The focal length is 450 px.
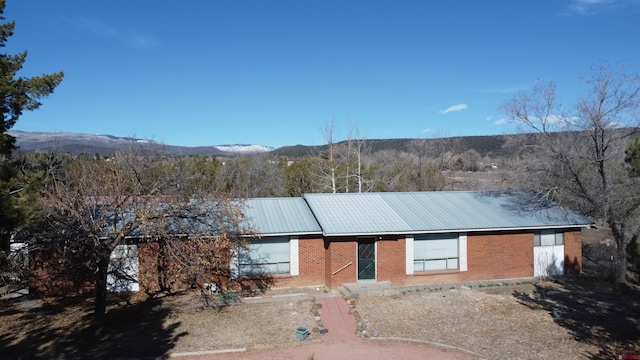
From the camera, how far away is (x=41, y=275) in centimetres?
1677

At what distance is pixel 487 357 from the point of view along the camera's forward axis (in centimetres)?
1171

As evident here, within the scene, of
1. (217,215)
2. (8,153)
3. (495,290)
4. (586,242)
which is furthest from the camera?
(586,242)

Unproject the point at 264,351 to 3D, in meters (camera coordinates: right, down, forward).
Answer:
(-1.51, 4.66, 12.27)

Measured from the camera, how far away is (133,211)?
13.1 metres

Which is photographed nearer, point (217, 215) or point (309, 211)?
point (217, 215)

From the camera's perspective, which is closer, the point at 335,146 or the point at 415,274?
the point at 415,274

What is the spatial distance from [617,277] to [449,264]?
7.06 meters

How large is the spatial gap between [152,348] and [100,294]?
7.96 ft

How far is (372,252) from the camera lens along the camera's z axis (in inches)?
728

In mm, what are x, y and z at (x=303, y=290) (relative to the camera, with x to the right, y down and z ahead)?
(-658, 4407, 18000)

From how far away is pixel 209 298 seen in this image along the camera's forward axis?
654 inches

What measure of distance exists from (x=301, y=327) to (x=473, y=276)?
9.35 metres

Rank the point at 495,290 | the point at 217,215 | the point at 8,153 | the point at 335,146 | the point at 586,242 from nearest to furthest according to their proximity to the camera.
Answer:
the point at 8,153, the point at 217,215, the point at 495,290, the point at 586,242, the point at 335,146

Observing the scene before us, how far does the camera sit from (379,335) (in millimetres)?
13273

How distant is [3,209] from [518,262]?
737 inches

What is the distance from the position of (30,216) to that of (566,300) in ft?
57.0

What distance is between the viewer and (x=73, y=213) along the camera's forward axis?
39.9ft

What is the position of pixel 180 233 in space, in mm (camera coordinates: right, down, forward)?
(-4233, 1623, 13695)

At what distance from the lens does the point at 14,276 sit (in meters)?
14.5

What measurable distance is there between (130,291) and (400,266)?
10.7 meters

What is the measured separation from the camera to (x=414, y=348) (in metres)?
12.4
